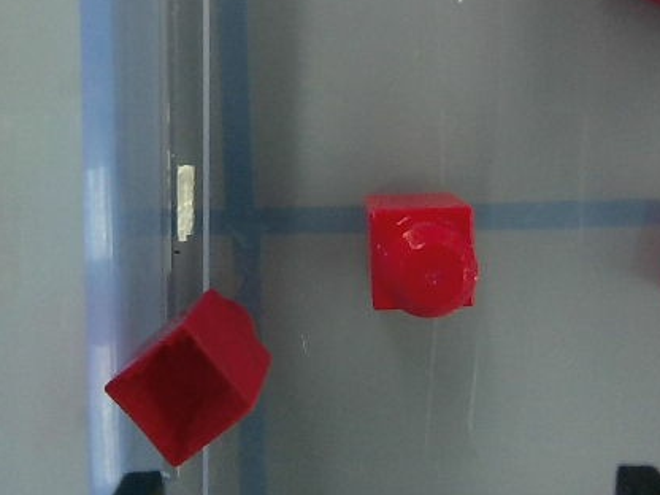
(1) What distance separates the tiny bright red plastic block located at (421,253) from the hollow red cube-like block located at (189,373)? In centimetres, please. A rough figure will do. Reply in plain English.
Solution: A string stretched from the tiny bright red plastic block located at (421,253) to the hollow red cube-like block located at (189,373) would measure 8 centimeters.
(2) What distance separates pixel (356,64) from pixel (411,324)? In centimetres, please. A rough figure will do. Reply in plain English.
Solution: A string stretched from pixel (356,64) to pixel (411,324) would measure 10 centimeters.
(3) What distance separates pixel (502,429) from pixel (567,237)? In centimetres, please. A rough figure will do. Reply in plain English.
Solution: A string stretched from pixel (502,429) to pixel (567,237) would measure 8 centimeters.
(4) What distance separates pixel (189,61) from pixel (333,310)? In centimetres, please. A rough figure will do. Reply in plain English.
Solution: A string stretched from pixel (189,61) to pixel (333,310) would measure 10 centimeters.
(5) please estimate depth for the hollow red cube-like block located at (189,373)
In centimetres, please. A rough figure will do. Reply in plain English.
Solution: The distance from the camera to the hollow red cube-like block located at (189,373) comes out to 21 centimeters.
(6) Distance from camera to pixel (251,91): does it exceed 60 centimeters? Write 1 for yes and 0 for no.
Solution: 0
